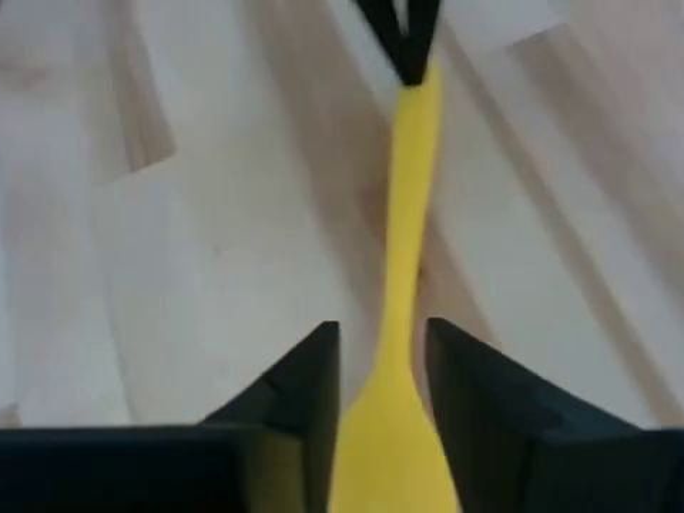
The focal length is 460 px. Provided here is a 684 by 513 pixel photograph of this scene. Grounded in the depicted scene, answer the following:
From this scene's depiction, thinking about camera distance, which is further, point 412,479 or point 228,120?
point 228,120

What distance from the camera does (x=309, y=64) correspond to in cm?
21.0

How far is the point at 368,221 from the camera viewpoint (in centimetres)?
18.0

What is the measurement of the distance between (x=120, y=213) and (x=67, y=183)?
0.034m

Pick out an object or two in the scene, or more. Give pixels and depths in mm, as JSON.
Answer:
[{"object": "spoon", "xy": [408, 185], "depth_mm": 179}]

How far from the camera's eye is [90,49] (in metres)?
0.235

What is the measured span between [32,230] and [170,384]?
0.100 meters

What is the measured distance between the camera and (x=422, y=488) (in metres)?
0.140

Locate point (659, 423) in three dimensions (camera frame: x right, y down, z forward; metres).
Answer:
(0.100, 0.053, 0.142)

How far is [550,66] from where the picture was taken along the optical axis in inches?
7.48

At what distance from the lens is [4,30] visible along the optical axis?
0.250 meters

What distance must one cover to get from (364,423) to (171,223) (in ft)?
0.372

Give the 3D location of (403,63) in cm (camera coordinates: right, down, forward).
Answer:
(2.3, -7.3, 17.4)

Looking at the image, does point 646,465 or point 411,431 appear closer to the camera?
point 646,465

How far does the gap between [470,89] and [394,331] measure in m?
0.107

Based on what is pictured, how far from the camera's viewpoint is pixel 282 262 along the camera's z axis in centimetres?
18.0

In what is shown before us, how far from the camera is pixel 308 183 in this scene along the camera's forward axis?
0.190 m

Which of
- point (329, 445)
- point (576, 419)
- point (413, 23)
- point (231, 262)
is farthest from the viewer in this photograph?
point (231, 262)
